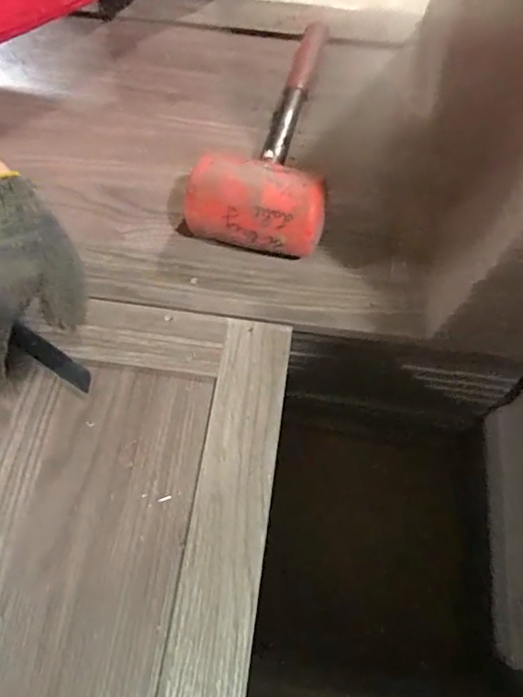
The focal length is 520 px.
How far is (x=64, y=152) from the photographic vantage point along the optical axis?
49.0 centimetres

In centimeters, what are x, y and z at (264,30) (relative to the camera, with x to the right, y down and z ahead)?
(0.3, -33.3, 54.1)

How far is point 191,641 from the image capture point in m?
0.316

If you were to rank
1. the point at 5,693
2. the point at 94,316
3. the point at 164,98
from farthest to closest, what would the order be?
the point at 164,98, the point at 94,316, the point at 5,693

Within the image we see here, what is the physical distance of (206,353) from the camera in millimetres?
396

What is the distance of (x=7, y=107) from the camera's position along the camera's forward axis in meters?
0.504

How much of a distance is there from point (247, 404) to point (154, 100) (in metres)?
0.331

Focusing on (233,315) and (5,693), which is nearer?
(5,693)

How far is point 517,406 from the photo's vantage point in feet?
1.632

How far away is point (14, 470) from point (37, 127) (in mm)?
332

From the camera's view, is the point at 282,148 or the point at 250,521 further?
the point at 282,148

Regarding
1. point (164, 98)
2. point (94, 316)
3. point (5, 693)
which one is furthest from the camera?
point (164, 98)

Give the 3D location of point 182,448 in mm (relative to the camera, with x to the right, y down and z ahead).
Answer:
(-57, 71, 370)

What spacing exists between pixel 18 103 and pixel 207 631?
19.75 inches

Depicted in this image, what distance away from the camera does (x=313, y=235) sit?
0.387 meters

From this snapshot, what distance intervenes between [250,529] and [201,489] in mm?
42

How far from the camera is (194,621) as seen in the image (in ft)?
1.051

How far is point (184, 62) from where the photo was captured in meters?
0.527

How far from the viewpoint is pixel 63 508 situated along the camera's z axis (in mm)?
351

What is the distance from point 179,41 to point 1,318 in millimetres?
370

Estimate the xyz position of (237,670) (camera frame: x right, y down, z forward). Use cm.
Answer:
(-1.5, 19.4, 31.1)

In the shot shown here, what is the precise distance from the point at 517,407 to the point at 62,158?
0.493m

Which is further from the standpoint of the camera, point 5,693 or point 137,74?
point 137,74
